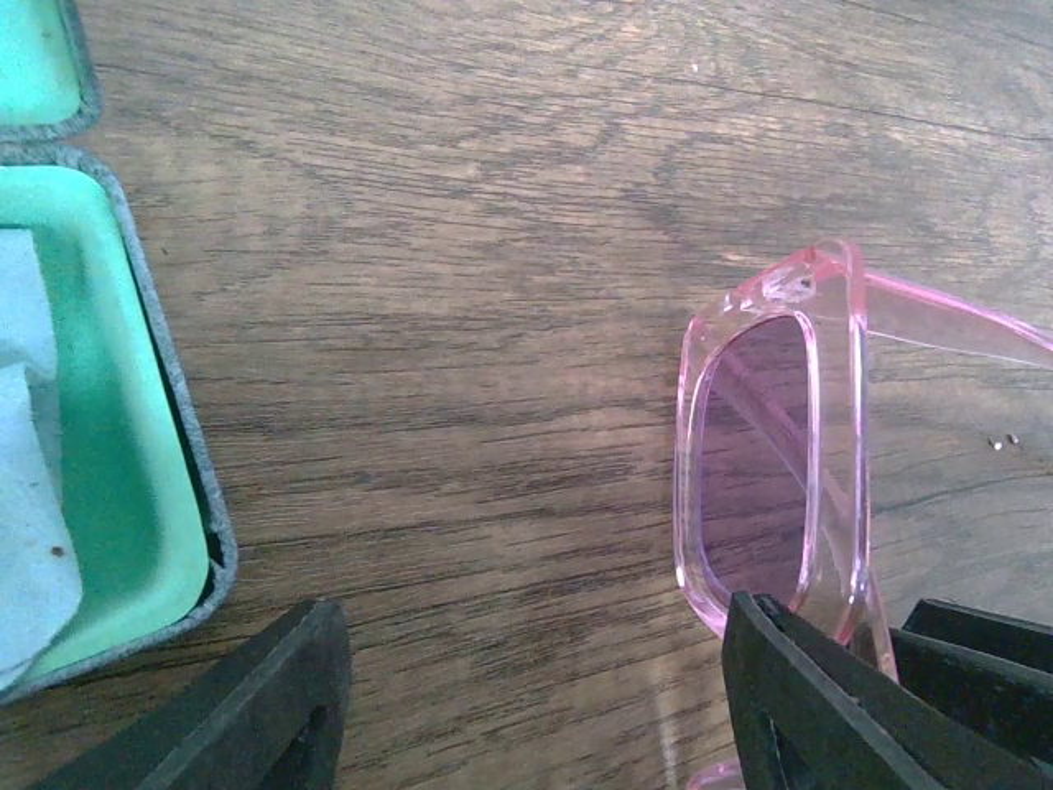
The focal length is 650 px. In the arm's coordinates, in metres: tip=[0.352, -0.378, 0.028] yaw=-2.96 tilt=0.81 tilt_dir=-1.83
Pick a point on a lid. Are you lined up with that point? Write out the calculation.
Lid: at (50, 86)
Spot straight below the gripper: (497, 629)
Offset right in the picture ≈ -0.069 m
Offset up in the picture ≈ 0.067 m
Picture right, in the arm's axes = (cos(yaw), sin(yaw)) = (cos(-2.96), sin(-2.96)) = (-0.984, -0.181)
Picture up, in the arm's axes = (-sin(yaw), cos(yaw)) = (0.181, -0.984)
Move = offset right × picture right + offset up × picture up = -0.069 × (-0.984, -0.181) + 0.067 × (0.181, -0.984) = (0.080, -0.053) m
New position = tip + move = (0.352, -0.378) + (0.080, -0.053) = (0.432, -0.431) m
Length of the move = √(0.080² + (-0.053)²) = 0.096 m
Lined up (within 0.02 m)? 0.096 ≥ 0.02, so no
